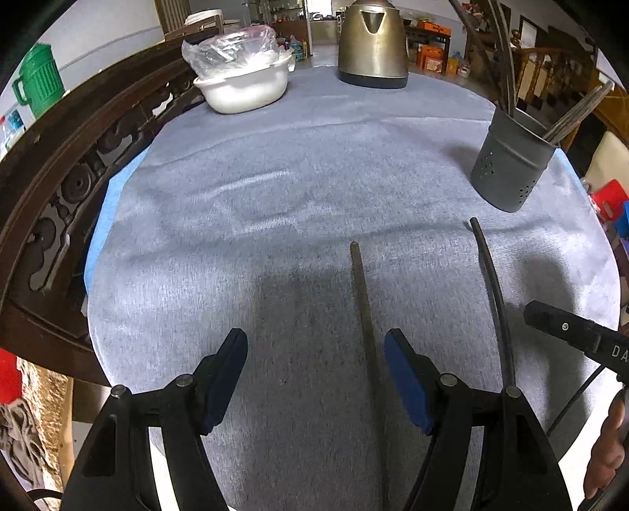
> What's the camera's distance to the spot at pixel (374, 440), in cm? Return JSON.
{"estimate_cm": 11.6}
> What's the camera's distance to the spot at pixel (128, 167), in cm? Return JSON.
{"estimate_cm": 28.7}
> What's the camera's distance to the spot at pixel (315, 366), in cm? Return JSON.
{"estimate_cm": 14.2}
> What's the camera's distance to the spot at pixel (441, 166), in cm? Return JSON.
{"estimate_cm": 22.9}
> What's the camera's distance to the spot at pixel (377, 300), in cm? Return JSON.
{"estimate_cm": 16.0}
> What's the camera's distance to the spot at pixel (506, 309), in cm? Return JSON.
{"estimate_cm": 14.5}
> Work out how far the spot at pixel (441, 166) is from the spot at pixel (506, 309). Give it in cm. Return JSON.
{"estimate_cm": 17.1}
> What depth would a depth sensor at the camera report for the spot at pixel (254, 158), in cm? Return JSON.
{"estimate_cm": 25.3}
